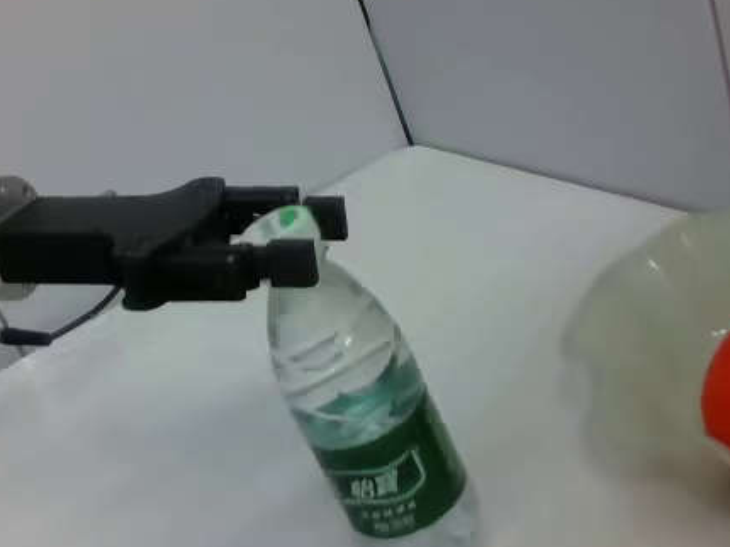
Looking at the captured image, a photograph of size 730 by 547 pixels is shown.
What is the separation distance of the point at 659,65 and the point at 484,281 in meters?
0.174

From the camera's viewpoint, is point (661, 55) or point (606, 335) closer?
point (606, 335)

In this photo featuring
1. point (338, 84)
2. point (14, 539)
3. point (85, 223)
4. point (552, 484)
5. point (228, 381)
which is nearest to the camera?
point (85, 223)

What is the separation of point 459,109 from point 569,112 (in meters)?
0.150

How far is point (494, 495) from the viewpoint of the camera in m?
0.507

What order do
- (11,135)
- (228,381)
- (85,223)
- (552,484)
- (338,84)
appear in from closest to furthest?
(85,223) < (552,484) < (228,381) < (11,135) < (338,84)

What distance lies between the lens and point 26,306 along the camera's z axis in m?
0.858

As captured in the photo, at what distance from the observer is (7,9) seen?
0.782m

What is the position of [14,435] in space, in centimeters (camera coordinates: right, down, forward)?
(-25.2, 11.7, 73.0)

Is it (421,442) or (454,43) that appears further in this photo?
(454,43)

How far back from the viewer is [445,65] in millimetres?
851

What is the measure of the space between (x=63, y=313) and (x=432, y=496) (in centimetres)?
51.5

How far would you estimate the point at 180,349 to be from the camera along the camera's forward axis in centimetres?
76.2

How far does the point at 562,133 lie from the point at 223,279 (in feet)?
1.403

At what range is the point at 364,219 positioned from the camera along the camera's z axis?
85.5 centimetres

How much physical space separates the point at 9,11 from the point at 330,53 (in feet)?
0.907

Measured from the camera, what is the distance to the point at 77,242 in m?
0.403

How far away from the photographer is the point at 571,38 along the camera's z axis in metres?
0.692

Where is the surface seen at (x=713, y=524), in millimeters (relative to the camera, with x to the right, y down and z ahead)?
(148, 107, 447)

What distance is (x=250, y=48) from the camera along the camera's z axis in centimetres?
88.4

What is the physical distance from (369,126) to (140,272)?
1.934 ft

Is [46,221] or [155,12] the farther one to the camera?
[155,12]

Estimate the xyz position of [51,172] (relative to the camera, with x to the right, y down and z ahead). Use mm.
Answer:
(-256, -83, 834)
